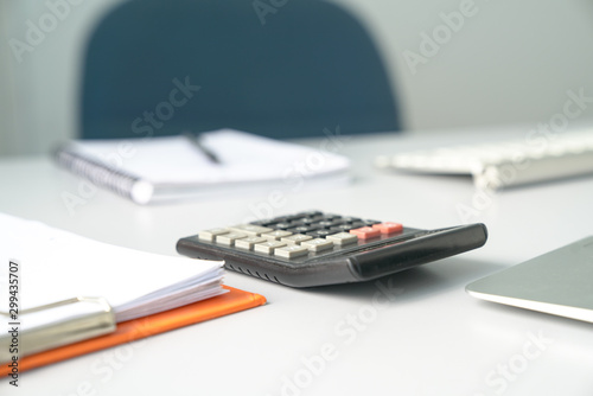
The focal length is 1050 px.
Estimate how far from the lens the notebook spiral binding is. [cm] 89.3 centimeters
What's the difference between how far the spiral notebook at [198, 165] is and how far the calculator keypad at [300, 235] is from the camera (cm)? 29.7 centimeters
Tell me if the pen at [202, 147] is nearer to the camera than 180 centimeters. Yes
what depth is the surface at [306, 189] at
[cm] 85.9 centimeters
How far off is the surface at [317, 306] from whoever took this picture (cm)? 55.2 centimeters
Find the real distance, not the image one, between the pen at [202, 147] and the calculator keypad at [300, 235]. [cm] 34.9 centimeters
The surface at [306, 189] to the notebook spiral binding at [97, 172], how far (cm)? 18.2 centimeters
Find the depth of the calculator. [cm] 57.8 centimeters
